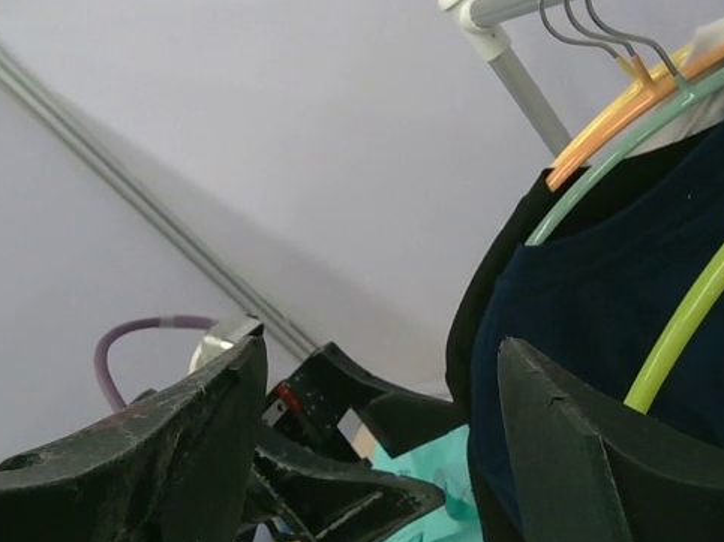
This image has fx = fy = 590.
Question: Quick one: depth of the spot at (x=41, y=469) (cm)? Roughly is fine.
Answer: Depth: 7 cm.

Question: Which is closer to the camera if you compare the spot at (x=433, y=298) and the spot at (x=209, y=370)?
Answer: The spot at (x=209, y=370) sits closer.

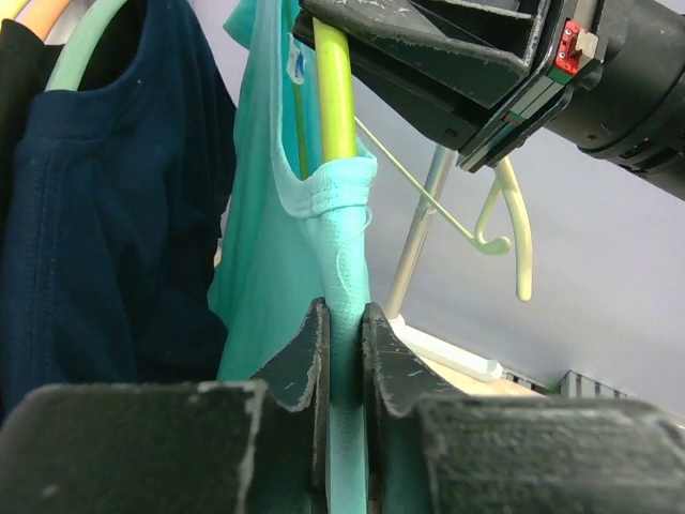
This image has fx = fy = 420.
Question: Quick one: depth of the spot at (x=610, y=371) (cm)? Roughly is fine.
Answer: Depth: 64 cm.

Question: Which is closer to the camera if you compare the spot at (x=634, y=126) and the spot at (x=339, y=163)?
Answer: The spot at (x=339, y=163) sits closer.

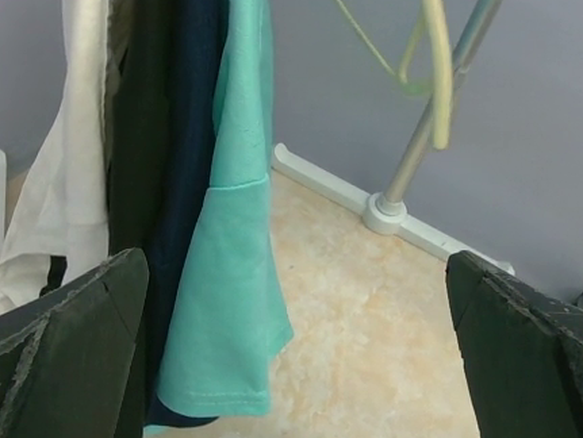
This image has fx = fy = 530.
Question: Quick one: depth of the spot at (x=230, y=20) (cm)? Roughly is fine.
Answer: Depth: 21 cm.

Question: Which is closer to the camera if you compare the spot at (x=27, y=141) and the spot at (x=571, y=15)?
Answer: The spot at (x=571, y=15) sits closer.

